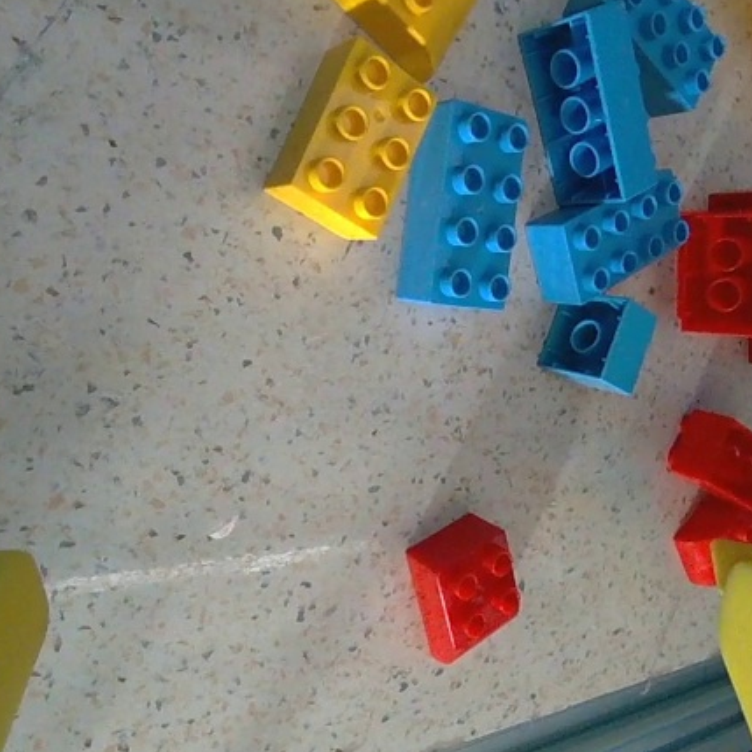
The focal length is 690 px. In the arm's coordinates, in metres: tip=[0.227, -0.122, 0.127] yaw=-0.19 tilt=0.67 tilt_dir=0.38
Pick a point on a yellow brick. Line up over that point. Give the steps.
Yellow brick: pixel (340, 169)
Spot straight below the gripper: (151, 419)
Error right in the image ≈ 0.048 m
Error up in the image ≈ 0.068 m
Image right, in the arm's axes = (cos(yaw), sin(yaw)) = (cos(-0.19), sin(-0.19)) = (0.982, -0.189)
Image up, in the arm's axes = (-sin(yaw), cos(yaw)) = (0.189, 0.982)
Move = error right × image right + error up × image up = 0.048 × (0.982, -0.189) + 0.068 × (0.189, 0.982) = (0.060, 0.058) m
Target = tip + move = (0.227, -0.122) + (0.060, 0.058) = (0.287, -0.064) m
Distance to move = √(0.060² + 0.058²) = 0.083 m
Lined up to begin with (within 0.02 m)? 0.083 ≥ 0.02, so no
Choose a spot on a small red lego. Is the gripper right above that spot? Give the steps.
Small red lego: pixel (461, 567)
Spot straight below the gripper: (151, 419)
Error right in the image ≈ 0.096 m
Error up in the image ≈ -0.061 m
Image right, in the arm's axes = (cos(yaw), sin(yaw)) = (cos(-0.19), sin(-0.19)) = (0.982, -0.189)
Image up, in the arm's axes = (-sin(yaw), cos(yaw)) = (0.189, 0.982)
Move = error right × image right + error up × image up = 0.096 × (0.982, -0.189) + (-0.061) × (0.189, 0.982) = (0.083, -0.078) m
Target = tip + move = (0.227, -0.122) + (0.083, -0.078) = (0.310, -0.200) m
Distance to move = √(0.083² + (-0.078)²) = 0.114 m
Lined up (within 0.02 m)? 0.114 ≥ 0.02, so no
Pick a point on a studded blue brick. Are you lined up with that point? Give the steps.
Studded blue brick: pixel (679, 49)
Spot straight below the gripper: (151, 419)
Error right in the image ≈ 0.194 m
Error up in the image ≈ 0.122 m
Image right, in the arm's axes = (cos(yaw), sin(yaw)) = (cos(-0.19), sin(-0.19)) = (0.982, -0.189)
Image up, in the arm's axes = (-sin(yaw), cos(yaw)) = (0.189, 0.982)
Move = error right × image right + error up × image up = 0.194 × (0.982, -0.189) + 0.122 × (0.189, 0.982) = (0.214, 0.083) m
Target = tip + move = (0.227, -0.122) + (0.214, 0.083) = (0.441, -0.039) m
Distance to move = √(0.214² + 0.083²) = 0.230 m
Lined up (within 0.02 m)? 0.230 ≥ 0.02, so no
